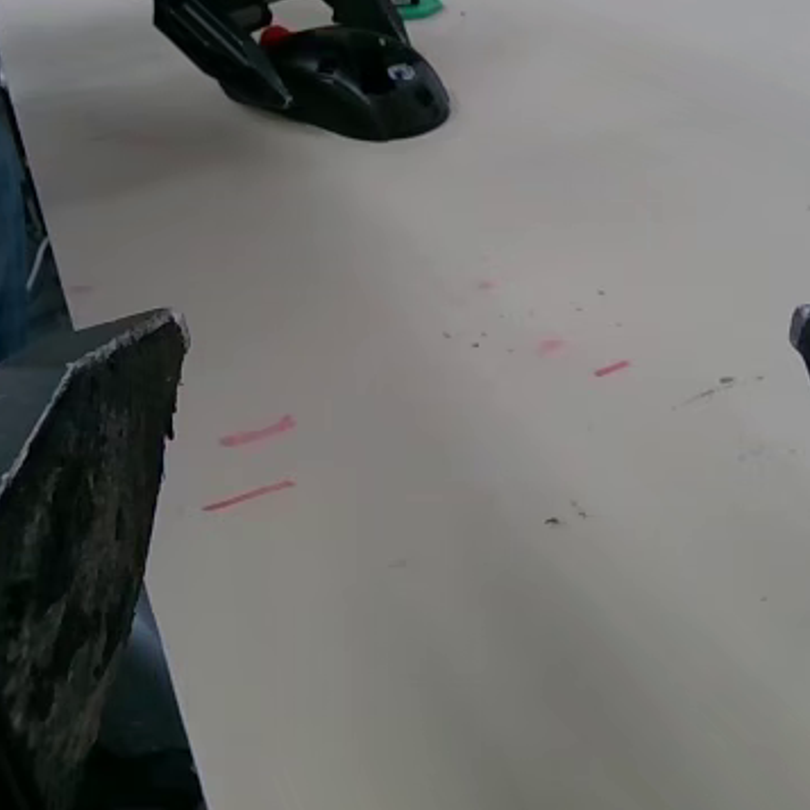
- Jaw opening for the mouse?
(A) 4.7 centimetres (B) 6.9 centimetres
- (B) 6.9 centimetres
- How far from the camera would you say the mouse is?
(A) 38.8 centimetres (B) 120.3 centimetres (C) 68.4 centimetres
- (A) 38.8 centimetres
